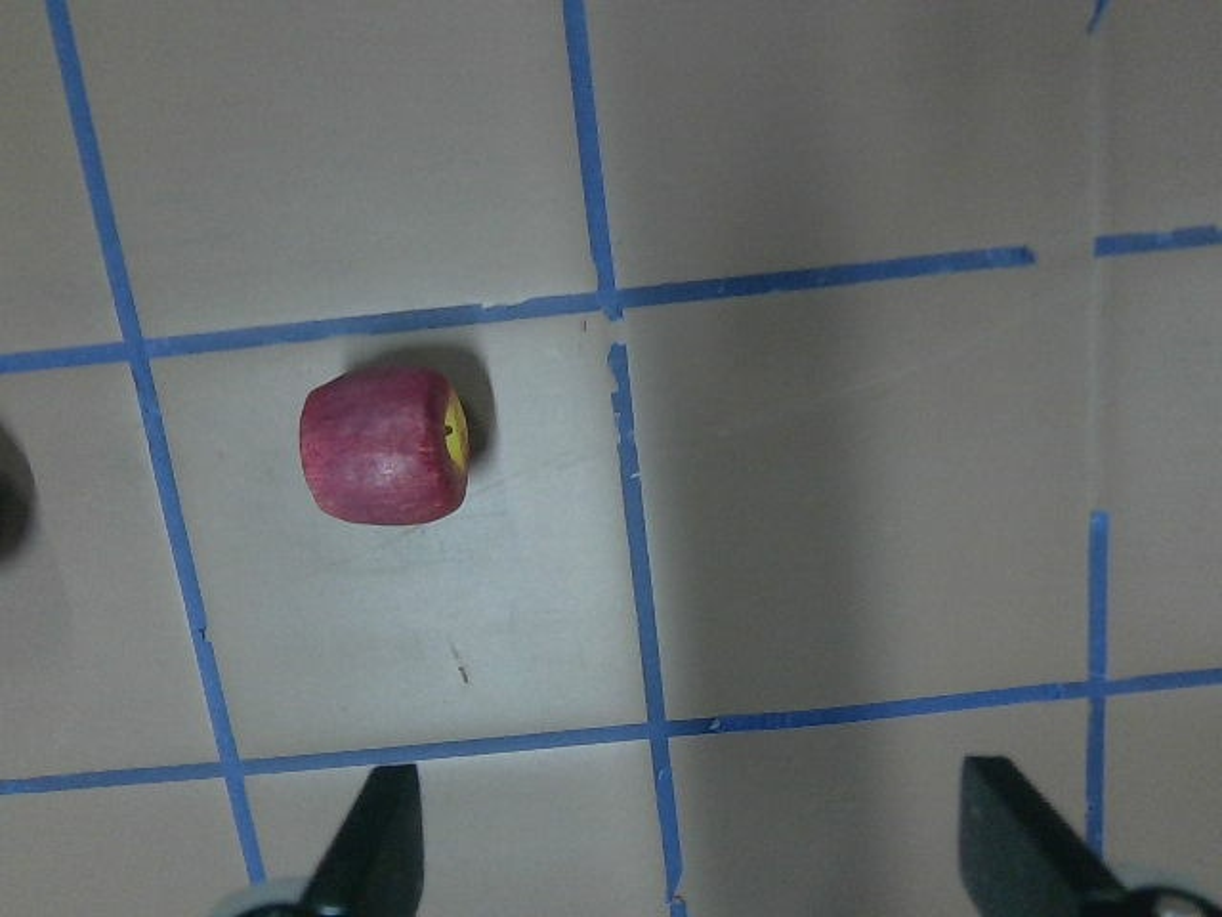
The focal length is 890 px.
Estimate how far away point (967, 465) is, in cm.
45.2
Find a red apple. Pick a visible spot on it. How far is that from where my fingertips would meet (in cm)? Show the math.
Where the fingertips would meet: at (684, 779), depth ≈ 16.0 cm
Red apple: at (384, 428), depth ≈ 38.5 cm
Forward = object depth − fingertip depth = 38.5 − 16.0 = 22.5 cm
Right of the fingertips ≈ -11.3 cm
Down from the fingertips ≈ -7.2 cm
Distance = √(forward² + right² + down²) = √(22.5² + (-11.3)² + (-7.2)²) = 26.2 cm
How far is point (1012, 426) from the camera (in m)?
0.447
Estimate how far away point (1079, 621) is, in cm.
47.2
